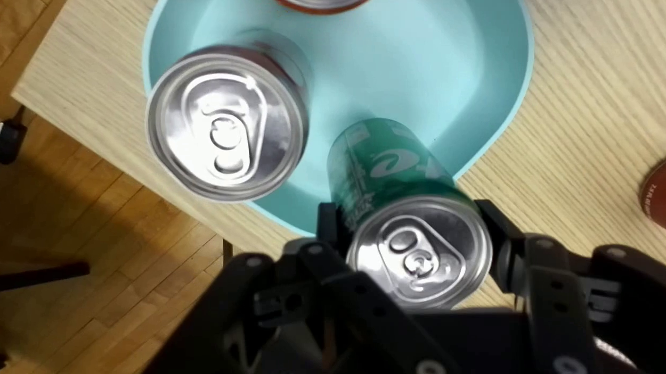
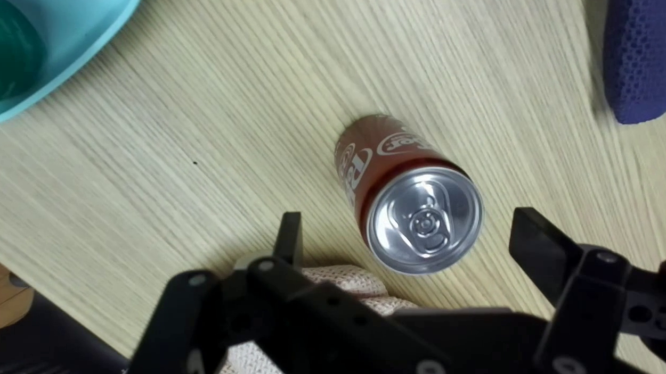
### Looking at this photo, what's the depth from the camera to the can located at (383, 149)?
Approximately 8 in.

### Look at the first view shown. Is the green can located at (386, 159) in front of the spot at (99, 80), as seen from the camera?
Yes.

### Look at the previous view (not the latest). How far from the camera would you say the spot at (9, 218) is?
Approximately 43 in.

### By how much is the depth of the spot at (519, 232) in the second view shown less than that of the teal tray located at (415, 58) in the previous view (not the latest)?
3 in.

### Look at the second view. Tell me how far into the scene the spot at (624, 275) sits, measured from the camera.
Approximately 4 in.

